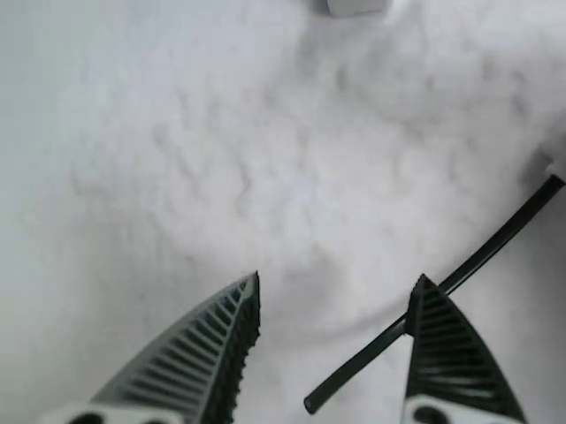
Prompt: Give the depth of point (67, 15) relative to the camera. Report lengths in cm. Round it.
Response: The z-distance from the camera to point (67, 15) is 23 centimetres.

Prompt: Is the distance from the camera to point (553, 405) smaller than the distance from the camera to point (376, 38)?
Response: Yes

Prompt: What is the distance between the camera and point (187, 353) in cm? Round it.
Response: Point (187, 353) is at a depth of 9 centimetres.

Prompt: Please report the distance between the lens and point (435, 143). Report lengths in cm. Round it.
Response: The depth at point (435, 143) is 17 centimetres.

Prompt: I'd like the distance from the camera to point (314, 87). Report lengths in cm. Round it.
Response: From where the picture was taken, point (314, 87) is about 19 centimetres away.

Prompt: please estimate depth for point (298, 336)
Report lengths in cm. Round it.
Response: The camera is separated from point (298, 336) by 17 centimetres.

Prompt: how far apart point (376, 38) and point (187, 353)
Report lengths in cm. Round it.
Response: The real-world distance between point (376, 38) and point (187, 353) is approximately 16 centimetres.

